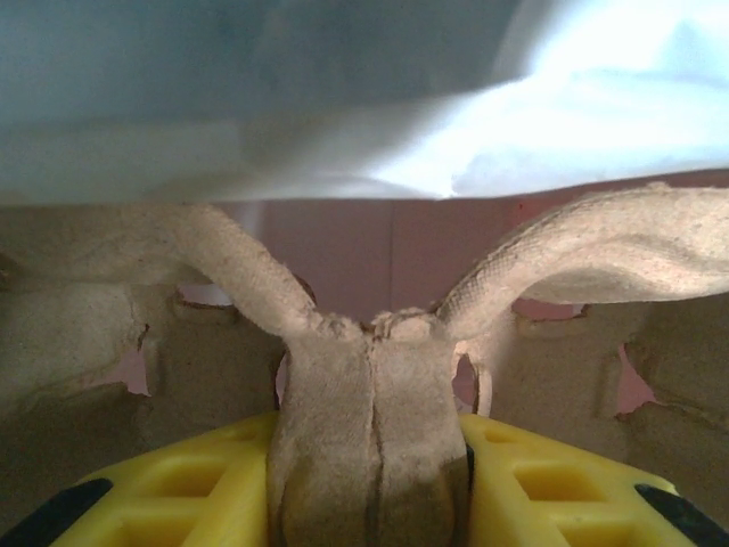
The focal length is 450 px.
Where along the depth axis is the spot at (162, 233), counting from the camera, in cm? 6.4 cm
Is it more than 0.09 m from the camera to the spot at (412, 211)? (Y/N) Y
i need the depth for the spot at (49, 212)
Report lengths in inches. 2.5 in
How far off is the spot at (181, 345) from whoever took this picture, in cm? 9.5 cm
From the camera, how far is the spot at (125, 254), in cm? 7.1 cm
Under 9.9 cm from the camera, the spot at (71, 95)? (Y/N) Y
